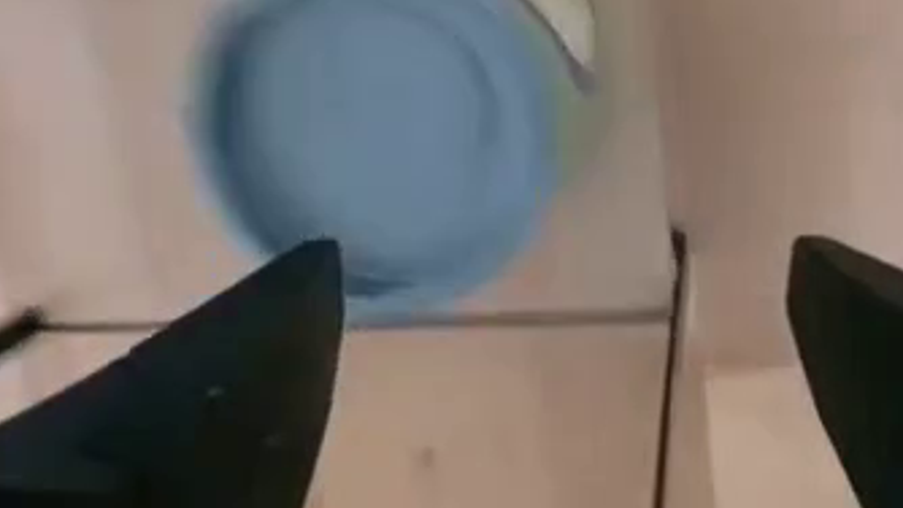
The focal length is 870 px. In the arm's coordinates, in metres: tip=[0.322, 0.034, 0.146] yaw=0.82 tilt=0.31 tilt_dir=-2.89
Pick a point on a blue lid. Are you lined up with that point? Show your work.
Blue lid: at (374, 144)
Where the gripper would land: (662, 124)
Error right in the picture ≈ -0.042 m
Error up in the picture ≈ 0.009 m, after correcting for the viewing angle (in raw pixels, the point is below the landing spot)
Picture right, in the arm's axes = (cos(yaw), sin(yaw)) = (cos(0.82), sin(0.82)) = (0.682, 0.731)
Picture up, in the arm's axes = (-sin(yaw), cos(yaw)) = (-0.731, 0.682)
Move = error right × picture right + error up × picture up = -0.042 × (0.682, 0.731) + 0.009 × (-0.731, 0.682) = (-0.035, -0.025) m
Goal = tip + move = (0.322, 0.034) + (-0.035, -0.025) = (0.287, 0.009) m
Length of the move = √((-0.035)² + (-0.025)²) = 0.043 m
Lined up (within 0.02 m)? 0.043 ≥ 0.02, so no
